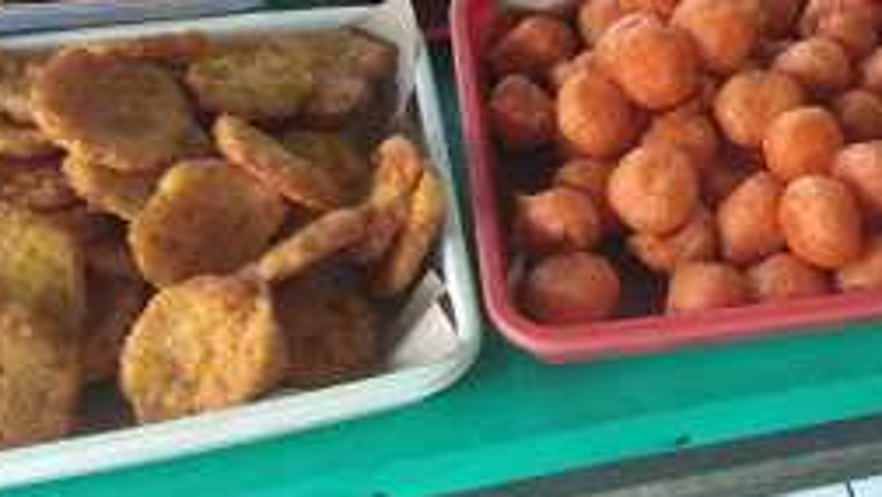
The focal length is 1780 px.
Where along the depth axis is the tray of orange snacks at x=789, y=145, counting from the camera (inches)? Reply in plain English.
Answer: About 32 inches.
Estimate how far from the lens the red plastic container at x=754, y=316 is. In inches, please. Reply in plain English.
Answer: The depth is 31 inches.
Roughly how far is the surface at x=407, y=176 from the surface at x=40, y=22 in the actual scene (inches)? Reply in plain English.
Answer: roughly 9 inches
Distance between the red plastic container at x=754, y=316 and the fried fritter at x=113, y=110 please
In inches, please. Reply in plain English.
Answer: approx 12 inches
